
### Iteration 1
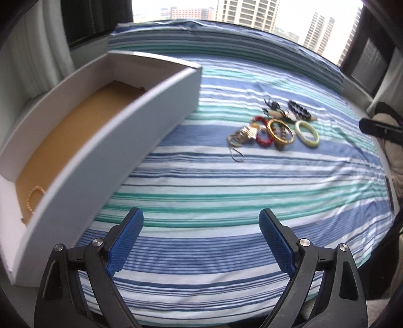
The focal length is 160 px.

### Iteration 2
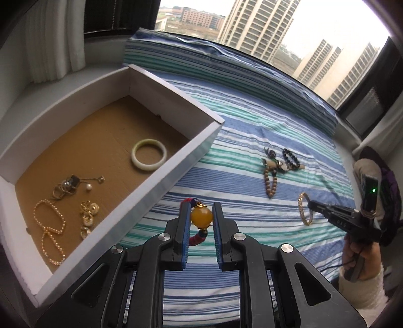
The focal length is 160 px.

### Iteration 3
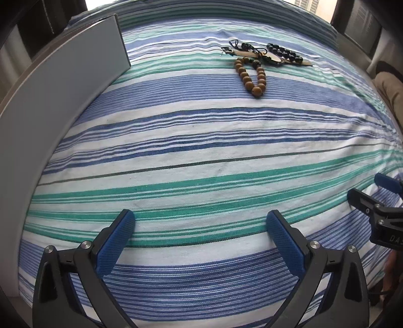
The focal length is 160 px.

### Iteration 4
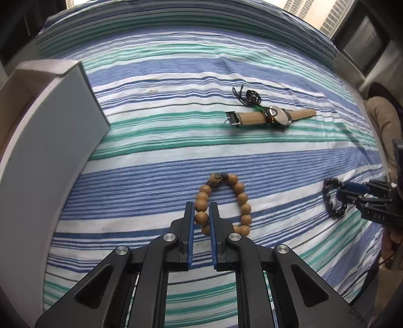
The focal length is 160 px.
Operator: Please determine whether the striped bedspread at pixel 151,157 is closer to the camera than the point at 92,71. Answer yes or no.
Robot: Yes
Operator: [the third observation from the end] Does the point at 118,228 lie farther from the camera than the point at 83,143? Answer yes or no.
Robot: No
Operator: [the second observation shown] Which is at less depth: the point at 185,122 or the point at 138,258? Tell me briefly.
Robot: The point at 138,258 is in front.
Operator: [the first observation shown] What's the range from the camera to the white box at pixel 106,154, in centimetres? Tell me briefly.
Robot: Approximately 16.0 centimeters.
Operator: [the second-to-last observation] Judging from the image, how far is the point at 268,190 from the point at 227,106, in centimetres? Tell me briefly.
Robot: About 9.2 centimeters, straight-line.
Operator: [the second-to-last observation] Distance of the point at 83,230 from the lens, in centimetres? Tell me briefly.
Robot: 10.0 centimeters, roughly.
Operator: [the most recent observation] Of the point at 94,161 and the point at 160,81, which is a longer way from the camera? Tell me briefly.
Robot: the point at 160,81
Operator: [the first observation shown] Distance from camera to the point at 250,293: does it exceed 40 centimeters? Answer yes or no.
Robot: No
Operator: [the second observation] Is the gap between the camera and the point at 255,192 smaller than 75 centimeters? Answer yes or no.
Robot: Yes
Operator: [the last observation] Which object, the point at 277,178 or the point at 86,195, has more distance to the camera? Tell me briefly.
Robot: The more distant is the point at 277,178.
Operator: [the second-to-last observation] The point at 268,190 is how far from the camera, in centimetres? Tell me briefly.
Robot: That's 11.6 centimeters.
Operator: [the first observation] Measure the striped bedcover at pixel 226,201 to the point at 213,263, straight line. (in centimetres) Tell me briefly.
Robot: It comes to 9.1 centimeters.
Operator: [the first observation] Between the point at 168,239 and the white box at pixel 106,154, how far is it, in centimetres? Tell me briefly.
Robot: roughly 13.5 centimeters
